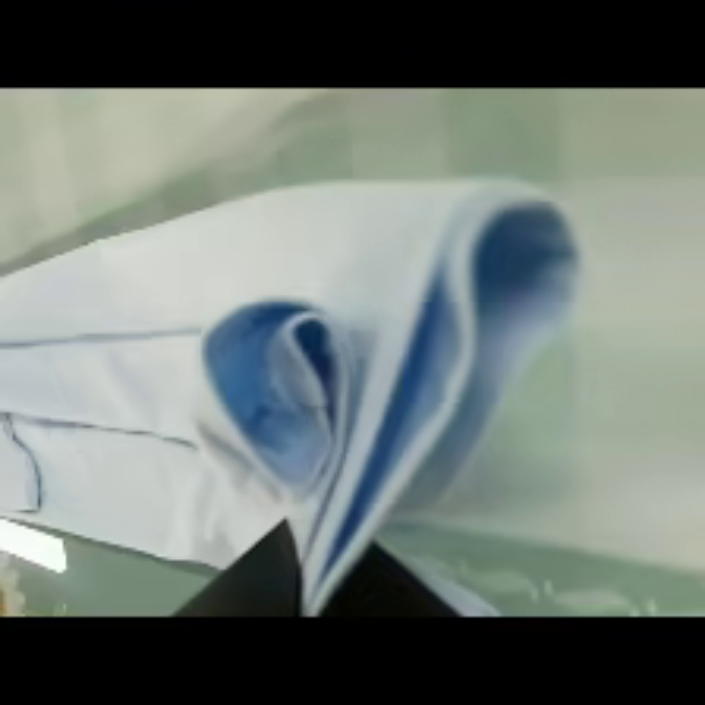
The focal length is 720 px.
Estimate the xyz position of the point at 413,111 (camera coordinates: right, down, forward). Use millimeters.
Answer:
(37, -96, 247)

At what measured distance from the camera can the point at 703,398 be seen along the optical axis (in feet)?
0.691

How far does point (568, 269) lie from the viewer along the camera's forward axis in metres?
0.227

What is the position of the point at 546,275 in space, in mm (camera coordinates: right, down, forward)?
(78, -38, 234)

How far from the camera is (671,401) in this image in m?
0.216

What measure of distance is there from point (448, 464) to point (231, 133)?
0.166 m

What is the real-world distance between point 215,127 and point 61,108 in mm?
123

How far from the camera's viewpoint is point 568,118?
0.702ft

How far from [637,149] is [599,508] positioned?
11.4 centimetres

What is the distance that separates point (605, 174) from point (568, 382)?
6.6 centimetres

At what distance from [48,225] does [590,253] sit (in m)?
0.319

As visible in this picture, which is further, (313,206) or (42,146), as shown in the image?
(42,146)

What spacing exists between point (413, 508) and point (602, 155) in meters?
0.149

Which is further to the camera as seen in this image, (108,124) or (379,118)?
(108,124)

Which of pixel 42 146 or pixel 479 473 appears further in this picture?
pixel 42 146

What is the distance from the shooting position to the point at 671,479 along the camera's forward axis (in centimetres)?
22.3

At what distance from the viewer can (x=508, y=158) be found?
230 millimetres

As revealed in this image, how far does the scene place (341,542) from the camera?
0.562 ft

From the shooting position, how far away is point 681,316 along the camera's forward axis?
208 mm

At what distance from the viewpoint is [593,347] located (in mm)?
228

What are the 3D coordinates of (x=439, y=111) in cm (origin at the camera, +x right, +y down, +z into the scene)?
(4.4, -9.4, 24.1)
